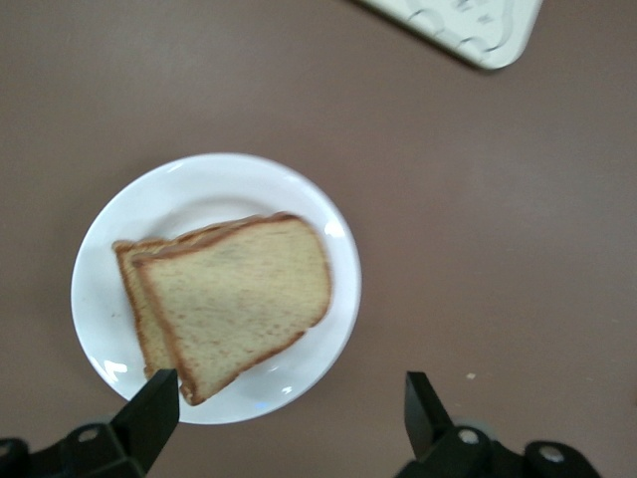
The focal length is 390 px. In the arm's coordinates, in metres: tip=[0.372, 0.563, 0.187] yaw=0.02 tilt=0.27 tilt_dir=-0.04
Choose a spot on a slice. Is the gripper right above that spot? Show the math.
Slice: at (239, 299)
Going straight down, the gripper lands at: (256, 296)
Offset right in the picture ≈ -0.014 m
Offset up in the picture ≈ -0.001 m
Picture right, in the arm's axes = (cos(yaw), sin(yaw)) = (cos(0.02), sin(0.02)) = (1.000, 0.020)
Picture up, in the arm's axes = (-sin(yaw), cos(yaw)) = (-0.020, 1.000)
Move = offset right × picture right + offset up × picture up = -0.014 × (1.000, 0.020) + (-0.001) × (-0.020, 1.000) = (-0.014, -0.001) m
New position = tip + move = (0.372, 0.563) + (-0.014, -0.001) = (0.358, 0.562) m
Distance to move = √((-0.014)² + (-0.001)²) = 0.014 m
Lined up (within 0.02 m)? 0.014 < 0.02, so yes
